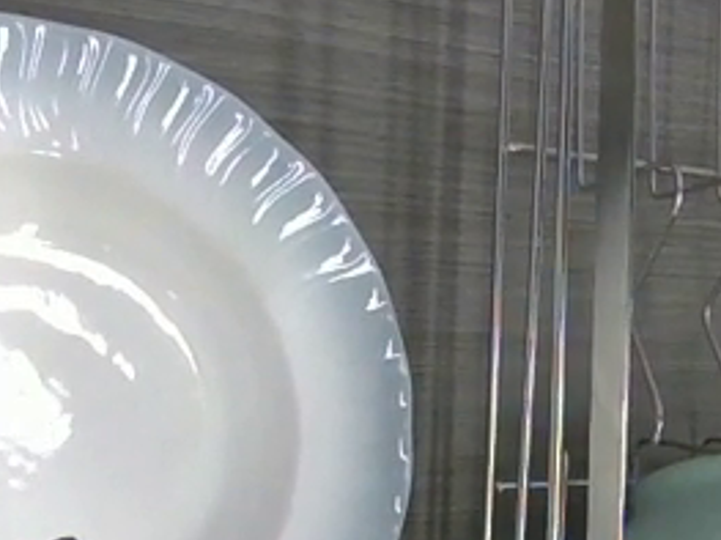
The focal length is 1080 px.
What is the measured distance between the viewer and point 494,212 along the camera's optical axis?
369 mm

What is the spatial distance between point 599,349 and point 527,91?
141 mm

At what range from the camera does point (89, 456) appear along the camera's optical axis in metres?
0.300

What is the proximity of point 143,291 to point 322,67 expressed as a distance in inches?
3.69

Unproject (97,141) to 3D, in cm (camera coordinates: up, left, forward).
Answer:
(3.2, 6.6, 28.7)

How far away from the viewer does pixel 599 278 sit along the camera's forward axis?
10.38 inches

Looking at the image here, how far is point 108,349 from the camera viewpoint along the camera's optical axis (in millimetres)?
303

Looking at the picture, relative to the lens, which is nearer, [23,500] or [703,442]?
[23,500]

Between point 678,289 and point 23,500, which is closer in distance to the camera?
point 23,500

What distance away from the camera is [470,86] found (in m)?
0.368

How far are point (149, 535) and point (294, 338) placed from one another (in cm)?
6.9

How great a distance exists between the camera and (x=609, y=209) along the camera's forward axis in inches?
10.41

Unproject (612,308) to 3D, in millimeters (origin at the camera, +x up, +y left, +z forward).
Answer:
(-9, -62, 261)

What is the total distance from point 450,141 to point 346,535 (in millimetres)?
138

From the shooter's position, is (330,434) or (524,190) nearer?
(330,434)

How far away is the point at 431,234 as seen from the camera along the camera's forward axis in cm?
36.0

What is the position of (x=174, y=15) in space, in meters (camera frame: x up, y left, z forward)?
(0.072, 0.053, 0.330)

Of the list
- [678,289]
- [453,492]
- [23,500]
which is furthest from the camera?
[678,289]

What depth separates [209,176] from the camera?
11.63 inches

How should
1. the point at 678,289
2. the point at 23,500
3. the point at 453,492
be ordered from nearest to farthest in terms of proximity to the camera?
the point at 23,500 < the point at 453,492 < the point at 678,289

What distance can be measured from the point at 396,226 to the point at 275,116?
0.051m

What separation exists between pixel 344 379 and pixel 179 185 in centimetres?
6.9

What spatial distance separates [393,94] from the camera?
0.357 meters
